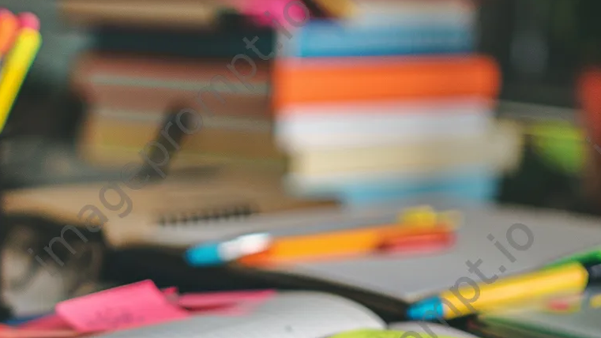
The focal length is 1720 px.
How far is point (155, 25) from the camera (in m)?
1.236
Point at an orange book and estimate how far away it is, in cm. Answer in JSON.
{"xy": [384, 79], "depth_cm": 118.5}
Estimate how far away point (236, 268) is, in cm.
91.3
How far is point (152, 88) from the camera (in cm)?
123.6
